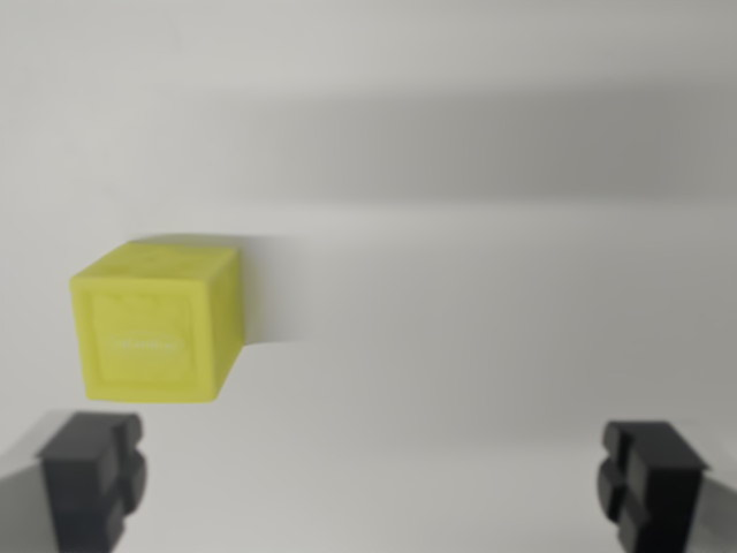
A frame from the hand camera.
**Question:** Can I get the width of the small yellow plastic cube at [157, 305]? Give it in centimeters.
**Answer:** 7.1 cm

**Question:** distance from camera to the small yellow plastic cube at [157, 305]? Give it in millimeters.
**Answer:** 237 mm

